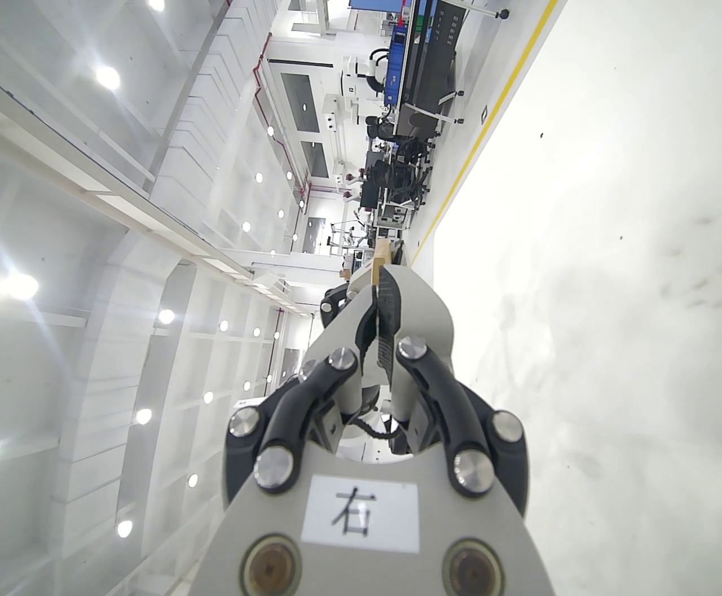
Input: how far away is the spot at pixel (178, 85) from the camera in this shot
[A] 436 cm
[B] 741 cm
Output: [A] 436 cm
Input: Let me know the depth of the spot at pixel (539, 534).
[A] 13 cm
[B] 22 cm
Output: [B] 22 cm
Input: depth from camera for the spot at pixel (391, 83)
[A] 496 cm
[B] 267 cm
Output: [B] 267 cm
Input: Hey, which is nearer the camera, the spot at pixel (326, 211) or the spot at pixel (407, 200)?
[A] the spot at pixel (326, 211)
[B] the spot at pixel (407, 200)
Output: [B] the spot at pixel (407, 200)
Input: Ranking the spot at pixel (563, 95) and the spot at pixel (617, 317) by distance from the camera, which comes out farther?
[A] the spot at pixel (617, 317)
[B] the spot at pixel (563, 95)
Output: [B] the spot at pixel (563, 95)
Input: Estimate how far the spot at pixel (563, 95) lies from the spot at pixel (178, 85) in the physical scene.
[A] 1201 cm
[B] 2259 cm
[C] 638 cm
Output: [C] 638 cm
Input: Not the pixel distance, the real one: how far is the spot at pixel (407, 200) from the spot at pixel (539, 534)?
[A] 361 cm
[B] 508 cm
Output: [B] 508 cm
